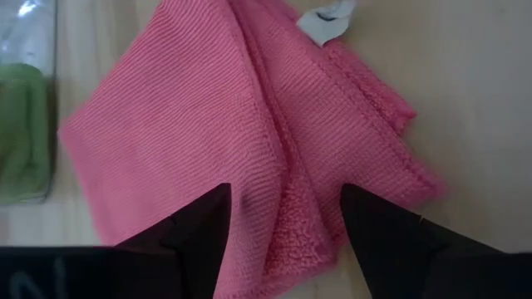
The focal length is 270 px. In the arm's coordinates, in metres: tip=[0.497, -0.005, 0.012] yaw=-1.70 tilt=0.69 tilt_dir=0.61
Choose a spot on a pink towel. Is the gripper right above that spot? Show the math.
Pink towel: pixel (248, 142)
Going straight down, the gripper lands at: (297, 198)
Error right in the picture ≈ -0.019 m
Error up in the picture ≈ 0.025 m
Picture right, in the arm's axes = (cos(yaw), sin(yaw)) = (cos(-1.70), sin(-1.70)) = (-0.129, -0.992)
Picture up, in the arm's axes = (-sin(yaw), cos(yaw)) = (0.992, -0.129)
Move = error right × picture right + error up × picture up = -0.019 × (-0.129, -0.992) + 0.025 × (0.992, -0.129) = (0.027, 0.016) m
New position = tip + move = (0.497, -0.005) + (0.027, 0.016) = (0.524, 0.011) m
Distance to move = √(0.027² + 0.016²) = 0.031 m
Lined up (within 0.02 m)? 0.031 ≥ 0.02, so no
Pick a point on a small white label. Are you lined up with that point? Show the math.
Small white label: pixel (327, 23)
Going straight down, the gripper lands at: (297, 198)
Error right in the picture ≈ 0.017 m
Error up in the picture ≈ 0.074 m
Picture right, in the arm's axes = (cos(yaw), sin(yaw)) = (cos(-1.70), sin(-1.70)) = (-0.129, -0.992)
Picture up, in the arm's axes = (-sin(yaw), cos(yaw)) = (0.992, -0.129)
Move = error right × picture right + error up × picture up = 0.017 × (-0.129, -0.992) + 0.074 × (0.992, -0.129) = (0.071, -0.026) m
New position = tip + move = (0.497, -0.005) + (0.071, -0.026) = (0.568, -0.031) m
Distance to move = √(0.071² + (-0.026)²) = 0.076 m
Lined up (within 0.02 m)? 0.076 ≥ 0.02, so no
